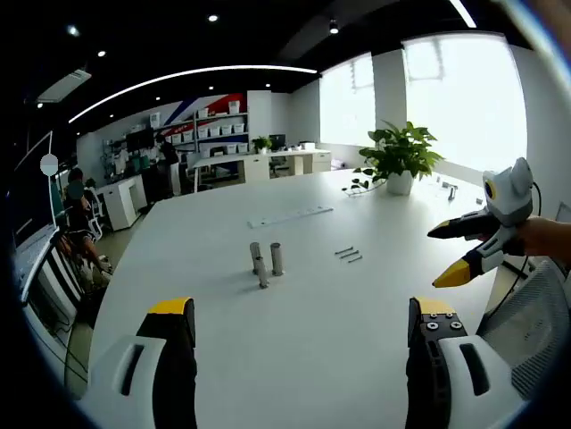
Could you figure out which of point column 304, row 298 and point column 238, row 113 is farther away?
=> Point column 238, row 113.
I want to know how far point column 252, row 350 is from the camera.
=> Roughly 0.218 m.
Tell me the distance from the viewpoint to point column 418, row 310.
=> Roughly 0.079 m.
